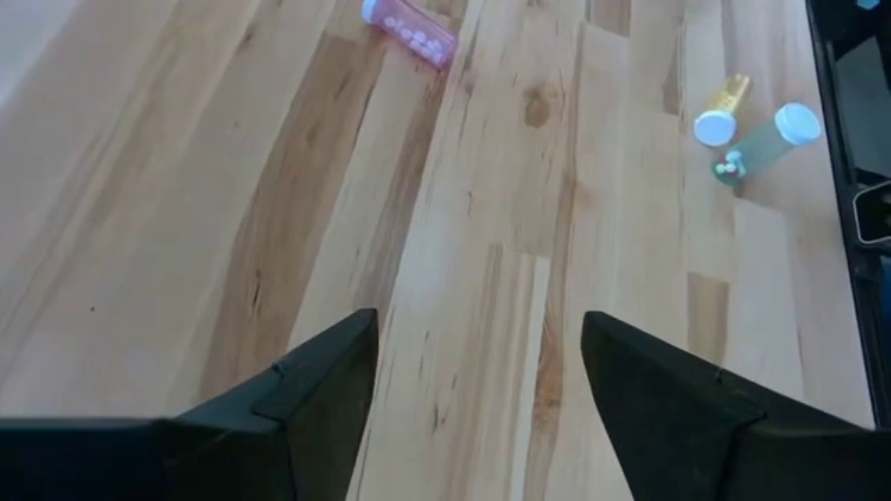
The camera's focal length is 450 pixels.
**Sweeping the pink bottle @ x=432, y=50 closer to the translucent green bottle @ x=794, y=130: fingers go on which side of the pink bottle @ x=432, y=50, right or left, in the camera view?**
Left

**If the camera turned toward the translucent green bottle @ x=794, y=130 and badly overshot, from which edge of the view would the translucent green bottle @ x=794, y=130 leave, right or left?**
Left

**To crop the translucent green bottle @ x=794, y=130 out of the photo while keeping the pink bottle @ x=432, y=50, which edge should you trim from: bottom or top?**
Bottom

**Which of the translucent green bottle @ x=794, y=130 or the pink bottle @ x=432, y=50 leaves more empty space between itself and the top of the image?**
The translucent green bottle

